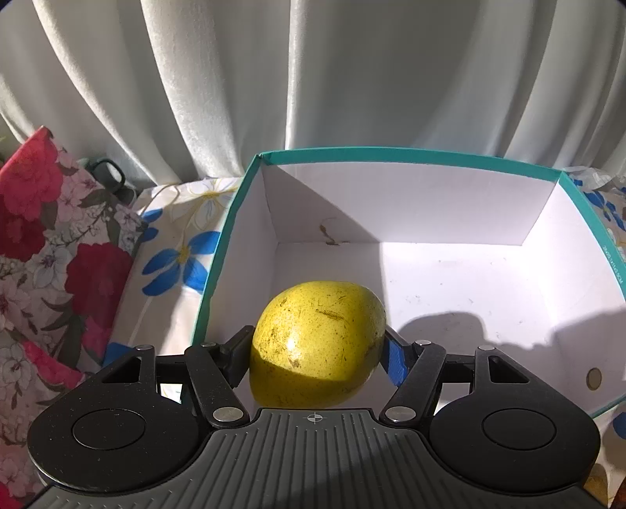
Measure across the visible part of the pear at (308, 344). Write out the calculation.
Real size: about 5.3 cm
Endpoints: (252, 341), (381, 348)
Size in the image = sqrt((381 - 252)^2 + (348 - 341)^2) = 129 px
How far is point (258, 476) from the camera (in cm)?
4.2
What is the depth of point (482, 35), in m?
0.230
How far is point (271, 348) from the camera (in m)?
0.108
